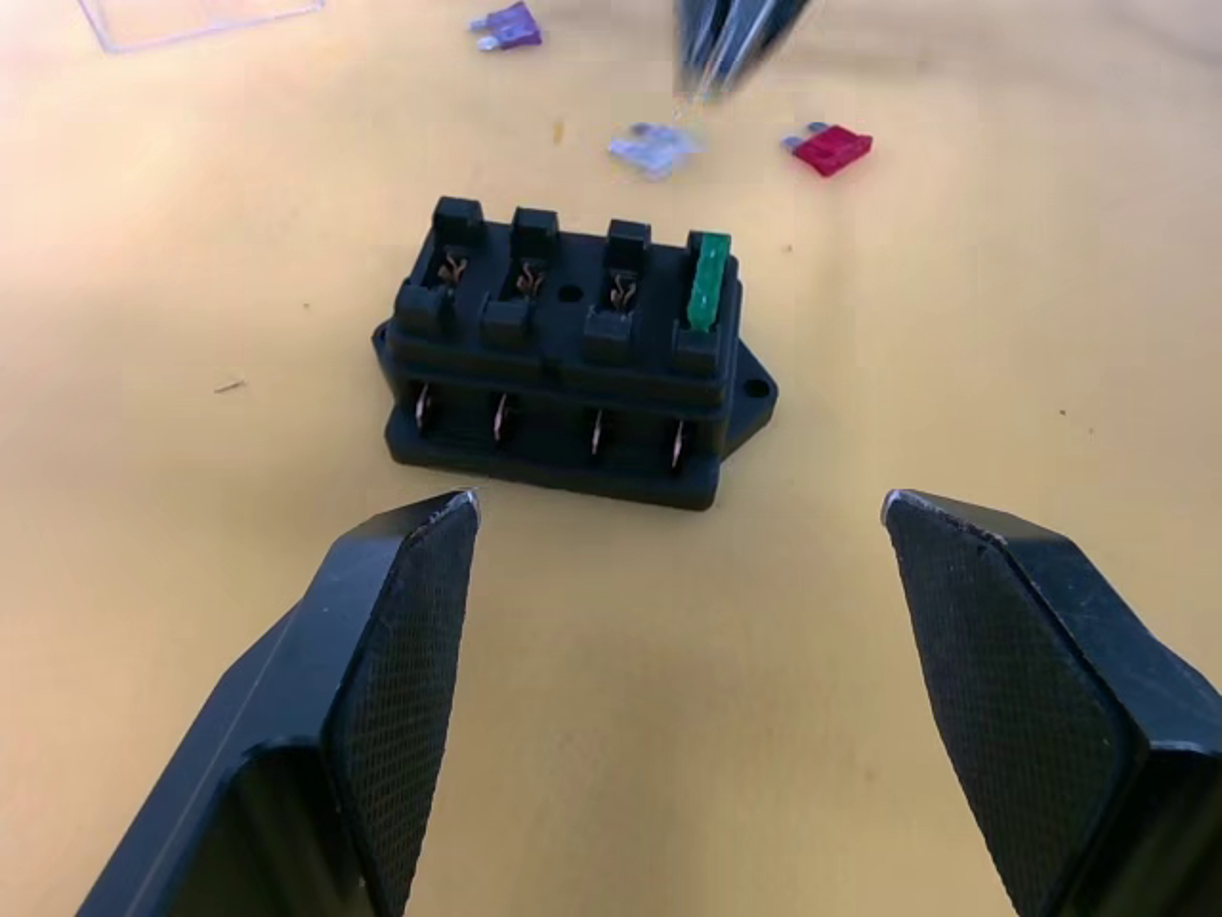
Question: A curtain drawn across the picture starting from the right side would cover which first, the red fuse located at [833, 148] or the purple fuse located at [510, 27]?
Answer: the red fuse

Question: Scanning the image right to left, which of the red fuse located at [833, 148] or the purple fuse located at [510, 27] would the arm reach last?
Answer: the purple fuse

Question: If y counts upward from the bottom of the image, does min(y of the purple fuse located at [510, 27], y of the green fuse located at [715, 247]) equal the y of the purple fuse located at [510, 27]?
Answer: no

